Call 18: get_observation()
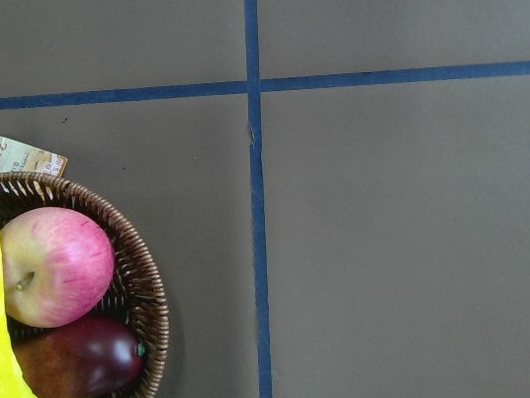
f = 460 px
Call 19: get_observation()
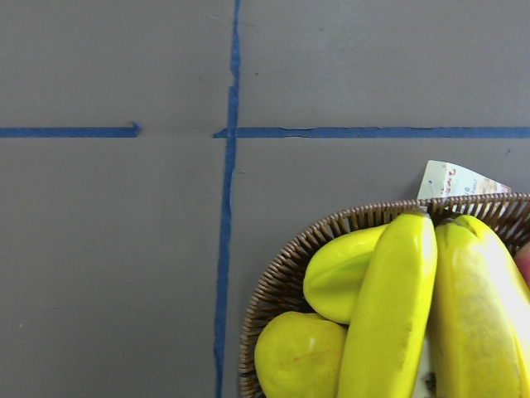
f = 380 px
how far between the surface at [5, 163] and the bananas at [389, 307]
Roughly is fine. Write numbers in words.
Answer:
three hundred sixty-seven millimetres
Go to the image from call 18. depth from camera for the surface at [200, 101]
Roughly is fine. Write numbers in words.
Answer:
three hundred sixty-seven millimetres
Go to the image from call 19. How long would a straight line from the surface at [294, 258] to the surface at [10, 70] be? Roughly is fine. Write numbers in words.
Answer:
three hundred forty millimetres
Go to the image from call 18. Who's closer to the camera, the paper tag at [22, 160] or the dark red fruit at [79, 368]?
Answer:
the dark red fruit
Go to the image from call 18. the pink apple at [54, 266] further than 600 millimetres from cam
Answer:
no
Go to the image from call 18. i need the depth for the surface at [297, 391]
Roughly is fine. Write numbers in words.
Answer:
three hundred seventy millimetres
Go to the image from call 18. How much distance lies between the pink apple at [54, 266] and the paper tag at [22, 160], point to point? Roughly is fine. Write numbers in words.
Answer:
one hundred twenty-seven millimetres
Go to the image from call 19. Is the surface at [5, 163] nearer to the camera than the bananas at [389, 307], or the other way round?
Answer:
the bananas at [389, 307]
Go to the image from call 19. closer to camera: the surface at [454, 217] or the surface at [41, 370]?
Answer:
the surface at [454, 217]
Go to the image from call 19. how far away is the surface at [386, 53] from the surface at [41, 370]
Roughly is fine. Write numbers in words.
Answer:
four hundred twenty-two millimetres
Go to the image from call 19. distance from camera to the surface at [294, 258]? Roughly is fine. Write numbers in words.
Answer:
two hundred ninety-six millimetres
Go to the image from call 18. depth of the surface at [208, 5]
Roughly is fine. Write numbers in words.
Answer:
three hundred sixty-four millimetres
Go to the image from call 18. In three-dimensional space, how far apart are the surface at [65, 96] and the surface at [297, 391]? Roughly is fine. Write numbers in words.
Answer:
three hundred seven millimetres
